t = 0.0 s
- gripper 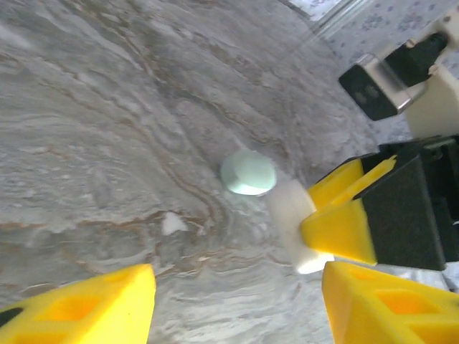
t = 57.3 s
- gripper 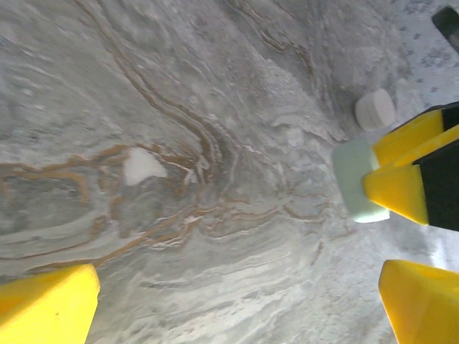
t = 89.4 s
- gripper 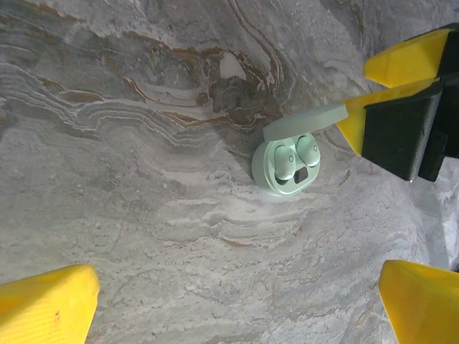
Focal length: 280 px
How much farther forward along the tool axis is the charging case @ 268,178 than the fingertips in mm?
87 mm
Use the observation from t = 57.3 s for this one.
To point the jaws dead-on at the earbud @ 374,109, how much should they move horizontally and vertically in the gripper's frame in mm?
146 mm to the right / 5 mm up
